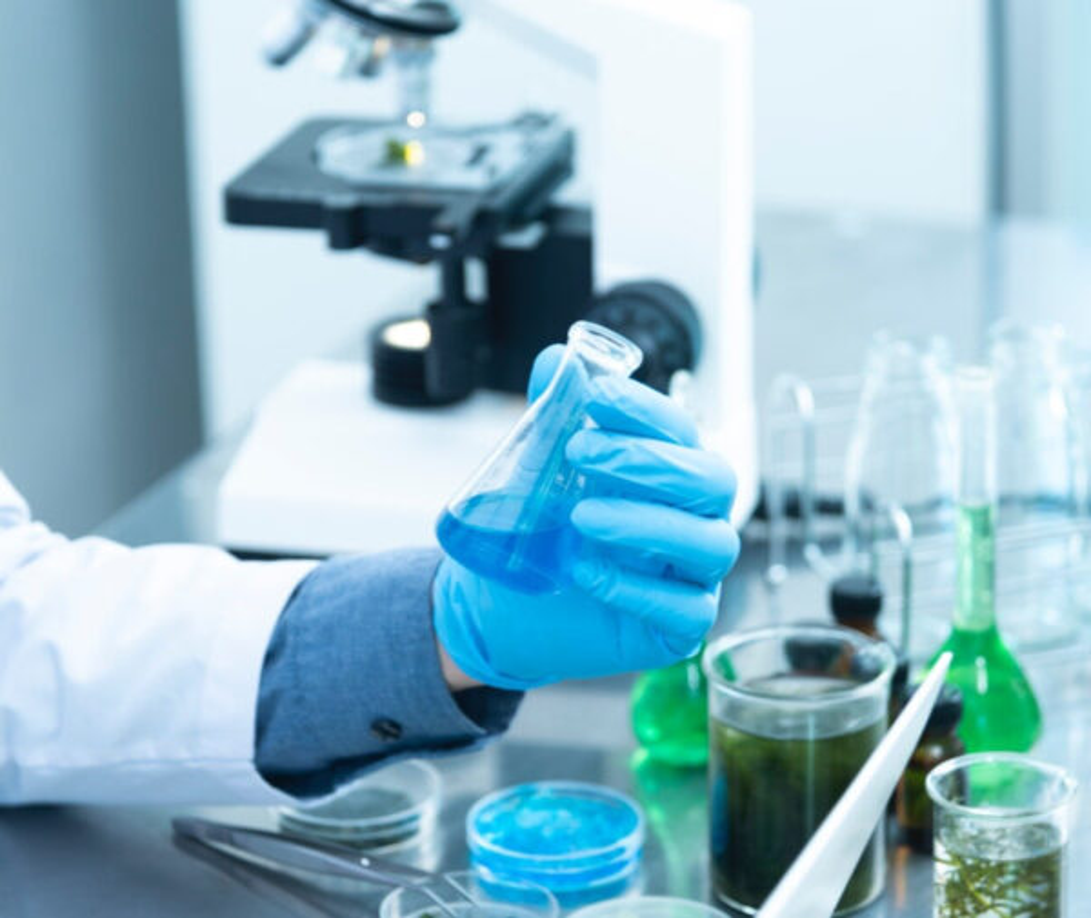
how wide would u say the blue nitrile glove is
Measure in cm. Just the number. 9.9
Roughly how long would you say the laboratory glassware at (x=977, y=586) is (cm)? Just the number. 13.3
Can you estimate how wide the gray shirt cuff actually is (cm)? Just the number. 8.1
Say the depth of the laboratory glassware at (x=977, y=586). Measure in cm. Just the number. 102.7
